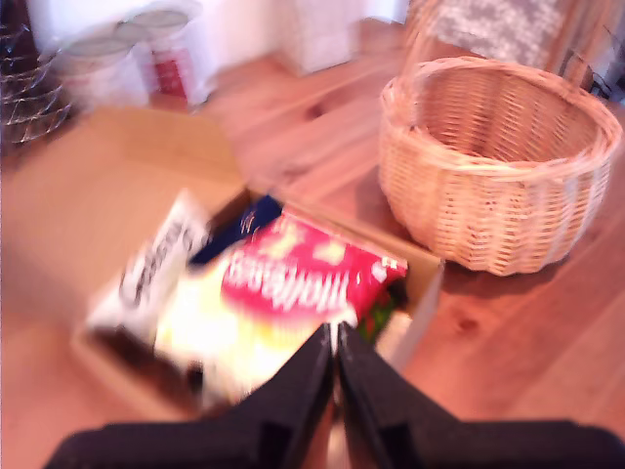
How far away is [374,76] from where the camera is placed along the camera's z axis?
0.665 metres

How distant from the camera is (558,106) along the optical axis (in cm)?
39.0

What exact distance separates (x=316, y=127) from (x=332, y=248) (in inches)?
11.87

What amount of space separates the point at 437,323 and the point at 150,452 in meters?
0.326

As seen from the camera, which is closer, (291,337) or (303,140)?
(291,337)

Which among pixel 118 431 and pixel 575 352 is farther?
pixel 575 352

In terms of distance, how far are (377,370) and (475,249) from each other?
11.21 inches

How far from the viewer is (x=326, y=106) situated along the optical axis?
0.634m

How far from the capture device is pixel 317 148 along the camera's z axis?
1.860ft

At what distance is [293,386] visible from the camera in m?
0.092

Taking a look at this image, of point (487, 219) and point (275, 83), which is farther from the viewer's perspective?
point (275, 83)

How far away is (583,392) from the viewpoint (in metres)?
0.294

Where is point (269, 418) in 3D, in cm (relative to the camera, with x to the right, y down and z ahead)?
(-0.9, 3.2, 8.0)

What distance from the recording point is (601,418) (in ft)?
0.920

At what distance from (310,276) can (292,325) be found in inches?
1.71

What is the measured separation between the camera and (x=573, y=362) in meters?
0.309

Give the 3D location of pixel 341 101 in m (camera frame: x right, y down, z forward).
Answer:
(0.032, -0.200, 0.638)

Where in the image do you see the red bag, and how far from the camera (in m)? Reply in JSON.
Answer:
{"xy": [298, 275], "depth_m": 0.328}
